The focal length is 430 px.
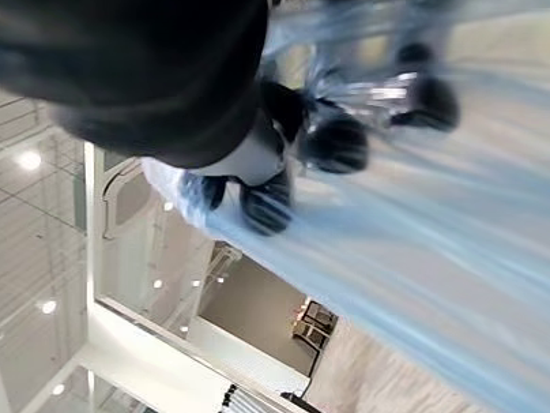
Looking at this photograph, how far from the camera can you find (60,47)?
0.043 metres

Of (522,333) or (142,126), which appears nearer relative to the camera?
(142,126)

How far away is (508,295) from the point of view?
4.94 inches

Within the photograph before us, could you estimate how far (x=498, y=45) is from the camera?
0.127 m

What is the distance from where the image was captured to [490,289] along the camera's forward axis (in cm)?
12.7

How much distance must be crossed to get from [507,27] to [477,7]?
1.0 centimetres

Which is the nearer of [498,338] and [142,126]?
[142,126]

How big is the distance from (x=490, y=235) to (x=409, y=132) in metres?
0.036

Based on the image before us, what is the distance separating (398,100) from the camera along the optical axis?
0.416ft

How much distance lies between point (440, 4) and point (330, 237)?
0.076m

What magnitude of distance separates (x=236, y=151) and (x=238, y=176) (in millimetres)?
25

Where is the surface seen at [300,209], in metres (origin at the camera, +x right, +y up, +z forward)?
(0.008, -0.001, 0.137)

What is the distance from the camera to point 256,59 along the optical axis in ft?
0.217

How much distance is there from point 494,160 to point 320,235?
0.054 metres

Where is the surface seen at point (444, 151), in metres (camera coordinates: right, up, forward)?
(0.049, 0.016, 0.128)

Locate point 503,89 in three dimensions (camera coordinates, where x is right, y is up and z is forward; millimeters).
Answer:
(65, 34, 126)

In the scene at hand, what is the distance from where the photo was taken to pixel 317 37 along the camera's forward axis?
13.0cm

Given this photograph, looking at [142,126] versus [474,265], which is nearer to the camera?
[142,126]

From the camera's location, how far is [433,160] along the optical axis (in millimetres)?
128

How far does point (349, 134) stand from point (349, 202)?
2.1cm

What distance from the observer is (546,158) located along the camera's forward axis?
121mm
